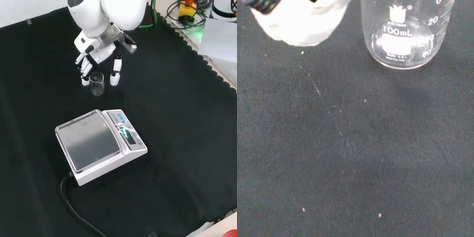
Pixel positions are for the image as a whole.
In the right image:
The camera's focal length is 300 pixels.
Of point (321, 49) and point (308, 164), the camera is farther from point (321, 49).
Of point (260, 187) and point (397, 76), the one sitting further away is point (397, 76).
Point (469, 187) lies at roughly one hundred fifty millimetres from the camera.
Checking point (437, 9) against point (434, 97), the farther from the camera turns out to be point (434, 97).
